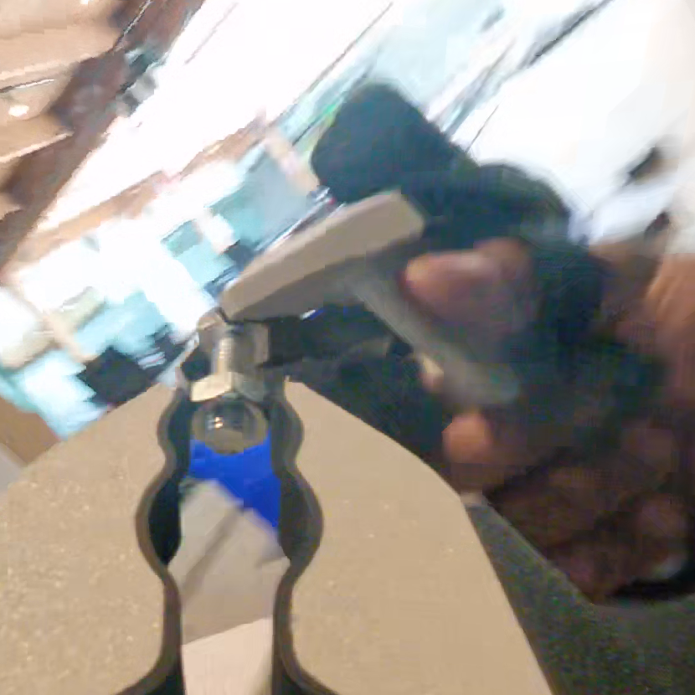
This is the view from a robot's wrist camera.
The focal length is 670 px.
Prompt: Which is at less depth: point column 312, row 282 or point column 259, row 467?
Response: Point column 312, row 282

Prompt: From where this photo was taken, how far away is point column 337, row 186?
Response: 11.3 inches

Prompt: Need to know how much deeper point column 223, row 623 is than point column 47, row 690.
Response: 15.6 inches

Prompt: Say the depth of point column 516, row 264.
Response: 6.8 inches

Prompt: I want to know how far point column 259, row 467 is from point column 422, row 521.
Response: 15.6 inches

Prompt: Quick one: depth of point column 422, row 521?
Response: 3.6 inches

